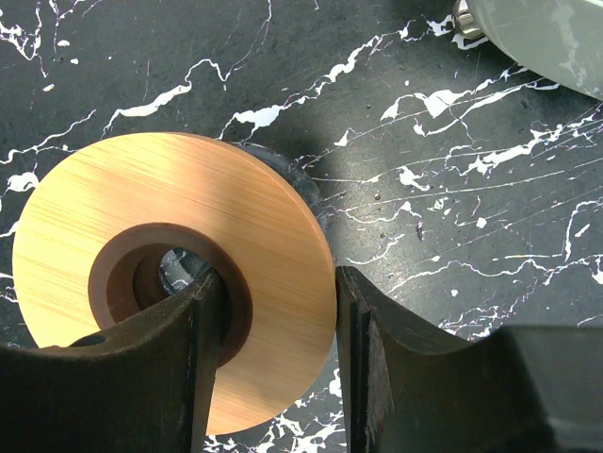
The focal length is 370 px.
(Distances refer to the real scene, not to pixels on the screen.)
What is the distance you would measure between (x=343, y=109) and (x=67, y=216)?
16.1 centimetres

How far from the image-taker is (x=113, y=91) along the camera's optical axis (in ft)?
0.751

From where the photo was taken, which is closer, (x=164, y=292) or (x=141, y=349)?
(x=141, y=349)

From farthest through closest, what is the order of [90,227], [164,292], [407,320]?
[164,292] → [90,227] → [407,320]

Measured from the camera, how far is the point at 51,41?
0.738ft

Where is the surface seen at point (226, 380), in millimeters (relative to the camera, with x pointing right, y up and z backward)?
(-28, -57, -139)

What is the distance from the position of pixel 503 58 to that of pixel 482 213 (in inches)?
3.66

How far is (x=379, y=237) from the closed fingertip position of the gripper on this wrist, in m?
0.108

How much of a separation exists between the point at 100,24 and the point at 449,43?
21.0 centimetres

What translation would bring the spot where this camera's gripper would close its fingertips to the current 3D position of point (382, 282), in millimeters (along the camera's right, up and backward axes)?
(61, -18, -96)

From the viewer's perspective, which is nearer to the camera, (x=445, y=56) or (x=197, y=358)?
(x=197, y=358)

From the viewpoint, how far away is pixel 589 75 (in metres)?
0.176

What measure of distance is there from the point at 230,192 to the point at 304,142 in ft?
0.399

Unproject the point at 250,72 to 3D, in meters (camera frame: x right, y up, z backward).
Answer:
(-0.032, 0.096, -0.224)

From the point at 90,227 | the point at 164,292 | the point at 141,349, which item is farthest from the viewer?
the point at 164,292

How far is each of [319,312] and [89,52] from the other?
21.7 cm

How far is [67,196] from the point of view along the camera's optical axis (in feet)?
0.408

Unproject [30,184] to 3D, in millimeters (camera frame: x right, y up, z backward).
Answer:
(-179, 30, -241)

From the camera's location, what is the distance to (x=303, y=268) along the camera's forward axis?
4.90 inches

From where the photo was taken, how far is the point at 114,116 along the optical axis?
23.2cm

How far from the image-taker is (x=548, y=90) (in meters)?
0.221

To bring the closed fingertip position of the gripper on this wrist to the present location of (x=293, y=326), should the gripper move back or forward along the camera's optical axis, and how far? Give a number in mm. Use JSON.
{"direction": "back", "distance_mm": 19}

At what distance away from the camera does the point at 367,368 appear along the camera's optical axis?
93mm

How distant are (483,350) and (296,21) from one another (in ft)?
0.739

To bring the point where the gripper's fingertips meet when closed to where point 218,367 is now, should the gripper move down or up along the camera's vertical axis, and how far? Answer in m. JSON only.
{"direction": "down", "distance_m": 0.034}

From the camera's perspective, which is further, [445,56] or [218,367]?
[445,56]

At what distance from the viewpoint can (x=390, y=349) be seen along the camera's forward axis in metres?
0.072
